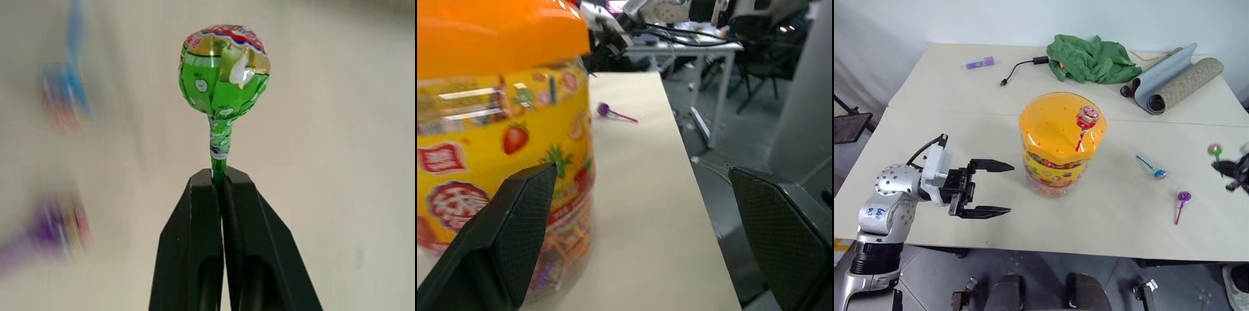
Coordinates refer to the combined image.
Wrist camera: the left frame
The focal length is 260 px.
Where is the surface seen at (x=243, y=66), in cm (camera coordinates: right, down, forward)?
(1.2, -2.6, 7.5)

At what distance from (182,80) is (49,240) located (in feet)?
0.40

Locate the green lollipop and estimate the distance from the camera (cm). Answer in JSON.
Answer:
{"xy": [223, 64], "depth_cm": 7.4}

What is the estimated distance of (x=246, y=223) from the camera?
0.07m

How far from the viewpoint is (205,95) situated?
0.08 m

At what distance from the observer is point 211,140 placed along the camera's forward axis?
0.284 ft

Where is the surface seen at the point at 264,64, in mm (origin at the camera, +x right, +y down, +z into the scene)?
(19, -28, 79)

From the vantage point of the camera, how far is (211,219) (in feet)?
0.22

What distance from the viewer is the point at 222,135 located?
0.09 metres

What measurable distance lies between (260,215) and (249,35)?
54mm

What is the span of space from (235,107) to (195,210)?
33 millimetres

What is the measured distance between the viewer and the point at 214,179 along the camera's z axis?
8.8 cm

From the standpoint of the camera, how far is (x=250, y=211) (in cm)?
6.8

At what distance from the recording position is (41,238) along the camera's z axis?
14.2cm
